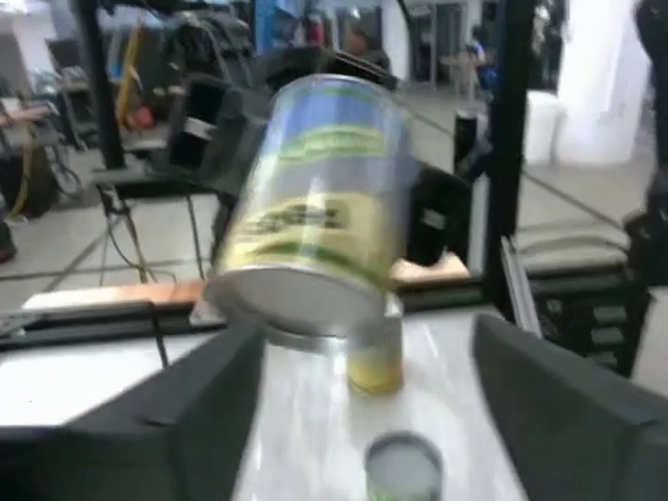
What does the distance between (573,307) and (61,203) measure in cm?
468.6

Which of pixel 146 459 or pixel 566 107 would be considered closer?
pixel 146 459

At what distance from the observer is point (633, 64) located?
3501 millimetres

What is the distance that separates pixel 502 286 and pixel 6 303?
2935 mm

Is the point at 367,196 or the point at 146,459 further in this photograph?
the point at 367,196

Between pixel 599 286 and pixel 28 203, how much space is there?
442.9 centimetres

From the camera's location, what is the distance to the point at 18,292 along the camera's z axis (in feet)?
8.960

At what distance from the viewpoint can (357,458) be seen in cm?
43.7

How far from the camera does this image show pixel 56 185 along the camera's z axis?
13.946 ft

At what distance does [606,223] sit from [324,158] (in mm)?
3445

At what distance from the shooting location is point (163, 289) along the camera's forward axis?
2.486ft

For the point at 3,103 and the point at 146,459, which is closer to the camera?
the point at 146,459

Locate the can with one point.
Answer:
[318,194]

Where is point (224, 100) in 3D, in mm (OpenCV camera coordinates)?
(-64, -87, 263)

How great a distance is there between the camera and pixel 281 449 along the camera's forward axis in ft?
1.481

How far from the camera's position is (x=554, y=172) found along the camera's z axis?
4155 millimetres

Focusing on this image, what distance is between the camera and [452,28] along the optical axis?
4470 millimetres

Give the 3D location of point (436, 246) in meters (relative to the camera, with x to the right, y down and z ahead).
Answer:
(0.066, -0.002, 0.296)
